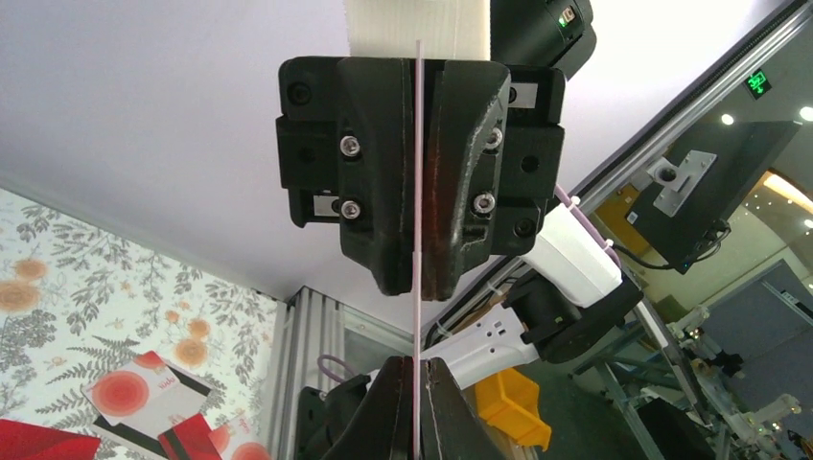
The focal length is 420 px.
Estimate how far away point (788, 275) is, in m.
3.006
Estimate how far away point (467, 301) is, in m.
0.841
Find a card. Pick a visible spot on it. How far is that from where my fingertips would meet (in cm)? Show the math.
Where the fingertips would meet: pixel (416, 378), depth ≈ 9.5 cm
Card: pixel (120, 393), depth ≈ 45.3 cm
Ahead = object depth - fingertip depth = 45.3 - 9.5 = 35.8 cm
Right of the fingertips ≈ -32.0 cm
Down from the fingertips ≈ 14.7 cm
Distance = sqrt(ahead^2 + right^2 + down^2) = sqrt(35.8^2 + (-32.0)^2 + 14.7^2) = 50.2 cm
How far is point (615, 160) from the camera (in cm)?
71.6
